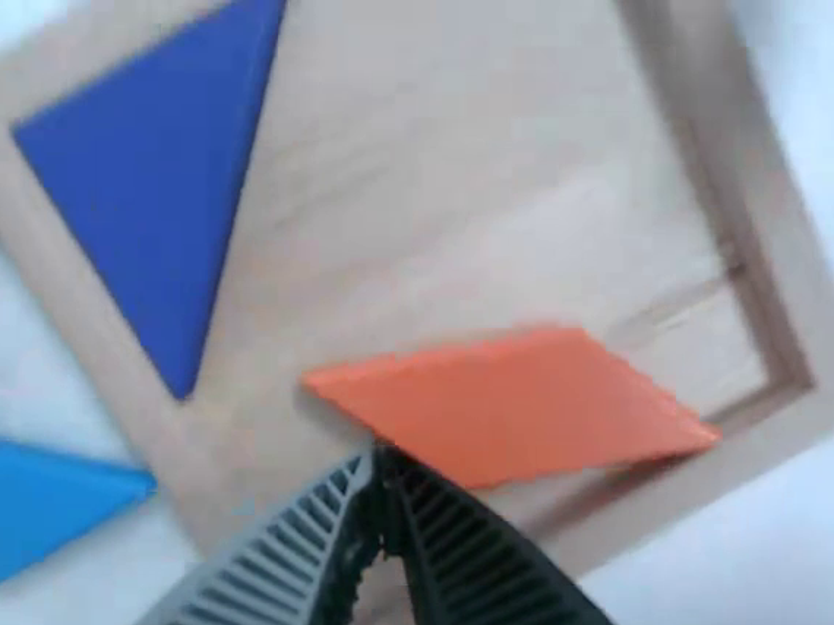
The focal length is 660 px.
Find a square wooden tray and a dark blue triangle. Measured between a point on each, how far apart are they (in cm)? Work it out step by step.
Square wooden tray: at (784, 315), depth: about 11.8 cm
Dark blue triangle: at (168, 191), depth: about 10.6 cm
Offset in the image plane: about 10.7 cm
Depth offset = 11.8 - 10.6 = 1.2 cm
Distance = sqrt(offset in the image plane^2 + depth offset^2) = sqrt(10.7^2 + 1.2^2) = 10.8 cm
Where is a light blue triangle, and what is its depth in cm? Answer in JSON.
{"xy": [25, 498], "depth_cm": 11.2}
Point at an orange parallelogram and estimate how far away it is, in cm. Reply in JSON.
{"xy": [514, 403], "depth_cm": 11.7}
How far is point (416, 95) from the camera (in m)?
0.111
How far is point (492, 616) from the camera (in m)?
0.084
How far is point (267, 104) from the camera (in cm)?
11.1
